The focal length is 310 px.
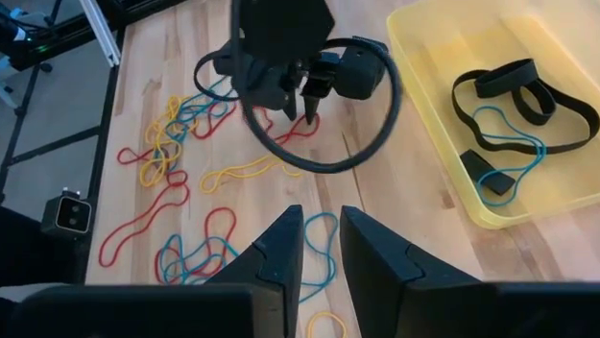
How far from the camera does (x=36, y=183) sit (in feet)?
5.760

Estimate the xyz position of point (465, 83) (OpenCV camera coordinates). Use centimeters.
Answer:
(19.0, -9.9, 35.9)

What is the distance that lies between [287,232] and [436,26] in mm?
386

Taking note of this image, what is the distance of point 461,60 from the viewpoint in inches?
14.84

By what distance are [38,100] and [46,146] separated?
1.615 feet

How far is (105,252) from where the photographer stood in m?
0.404

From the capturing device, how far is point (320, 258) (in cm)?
32.5

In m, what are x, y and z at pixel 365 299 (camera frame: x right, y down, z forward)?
(0.017, 0.034, 0.082)

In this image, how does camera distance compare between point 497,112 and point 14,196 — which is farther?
point 14,196

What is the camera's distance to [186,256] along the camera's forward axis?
369 mm

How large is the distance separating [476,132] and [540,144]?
0.056 m

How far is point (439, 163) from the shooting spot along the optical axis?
332mm

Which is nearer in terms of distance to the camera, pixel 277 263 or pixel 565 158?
pixel 277 263

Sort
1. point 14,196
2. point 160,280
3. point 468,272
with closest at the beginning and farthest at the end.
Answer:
point 468,272 → point 160,280 → point 14,196

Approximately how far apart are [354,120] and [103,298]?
36.8cm

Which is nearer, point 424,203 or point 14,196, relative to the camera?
point 424,203

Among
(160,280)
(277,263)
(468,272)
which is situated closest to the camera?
(277,263)

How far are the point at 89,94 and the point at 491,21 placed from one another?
2265 mm

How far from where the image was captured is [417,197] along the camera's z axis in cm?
32.4

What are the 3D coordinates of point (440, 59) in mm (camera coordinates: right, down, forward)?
(173, -136, 385)

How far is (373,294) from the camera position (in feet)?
0.249

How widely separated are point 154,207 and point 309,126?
232 millimetres

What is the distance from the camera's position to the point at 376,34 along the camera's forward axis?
432 millimetres
